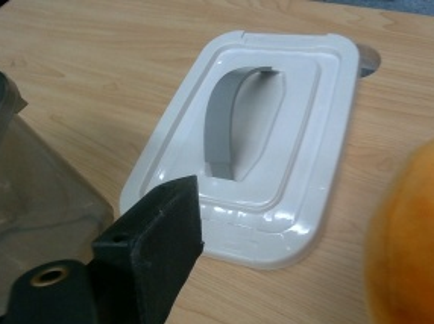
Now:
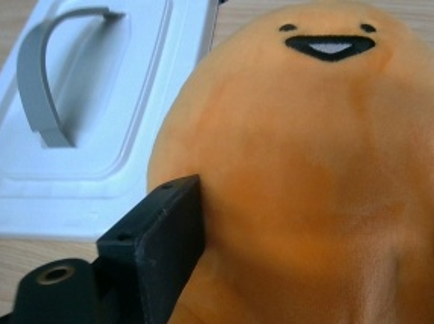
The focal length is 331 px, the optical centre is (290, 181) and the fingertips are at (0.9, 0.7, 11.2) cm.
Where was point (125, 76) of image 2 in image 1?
[278, 126]
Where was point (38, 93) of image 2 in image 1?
[221, 131]
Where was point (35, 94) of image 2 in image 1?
[218, 132]
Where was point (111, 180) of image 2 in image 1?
[266, 216]
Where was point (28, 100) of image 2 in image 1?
[210, 137]
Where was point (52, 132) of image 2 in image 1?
[219, 165]
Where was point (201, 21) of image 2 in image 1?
[350, 92]
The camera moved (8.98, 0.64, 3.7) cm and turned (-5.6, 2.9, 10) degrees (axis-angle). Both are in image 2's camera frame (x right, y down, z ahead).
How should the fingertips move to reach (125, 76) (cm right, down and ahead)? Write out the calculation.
Same point in image 1: (278, 126)
Lens distortion: small
Without the rotation = (278, 126) rotated by (5.6, -2.9, -10) degrees = (248, 96)
Shift in x = 248 - 125 = 123 px
Pixels from centre = 248 - 290 = -42 px
Depth = (focal length * move right - pixels from centre * move ahead) / shift = (331 * 8.98 - (-42) * 3.7) / 123 = (2972.38 - (-155.4)) / 123 = 3127.78 / 123 = 25.4 cm
Right of the camera = (x - centre x) * depth / focal length = (125 - 290) * 25.4 / 331 = -12.7 cm
Down from the camera = (y - centre y) * depth / focal length = (76 - 181) * 25.4 / 331 = -8.1 cm
Offset = (right, down, depth) - fingertips = (-12.7, -8.1, 25.4) - (0.9, 0.7, 11.2) = (-13.6, -8.8, 14.2) cm
If I closed now, would that point be between the fingertips? no
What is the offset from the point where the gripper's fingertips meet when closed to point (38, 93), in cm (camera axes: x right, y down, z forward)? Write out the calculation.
Same point in image 1: (221, 131)
Lens distortion: small
Without the rotation = (221, 131) rotated by (5.6, -2.9, -10) degrees = (191, 111)
Shift in x = 191 - 38 = 153 px
Pixels from centre = 191 - 290 = -99 px
Depth = (focal length * move right - pixels from centre * move ahead) / shift = (331 * 8.98 - (-99) * 3.7) / 153 = (2972.38 - (-366.3)) / 153 = 3338.68 / 153 = 21.8 cm
Right of the camera ≈ -16.8 cm
Down from the camera ≈ -5.9 cm
Offset = (right, down, depth) - fingertips = (-16.8, -5.9, 21.8) - (0.9, 0.7, 11.2) = (-17.7, -6.6, 10.6) cm
If I closed now, would that point be between the fingertips? no
